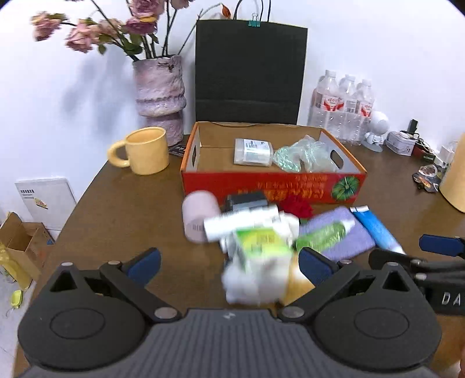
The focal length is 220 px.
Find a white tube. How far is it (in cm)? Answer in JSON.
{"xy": [241, 222], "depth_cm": 26.7}
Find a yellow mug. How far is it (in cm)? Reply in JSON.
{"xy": [146, 151], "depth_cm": 40.7}
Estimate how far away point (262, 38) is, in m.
0.38
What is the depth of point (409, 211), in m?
0.36
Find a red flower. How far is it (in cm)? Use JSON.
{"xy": [297, 207], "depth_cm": 32.5}
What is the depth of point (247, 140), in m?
0.47
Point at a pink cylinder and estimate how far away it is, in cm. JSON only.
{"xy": [198, 215], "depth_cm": 27.8}
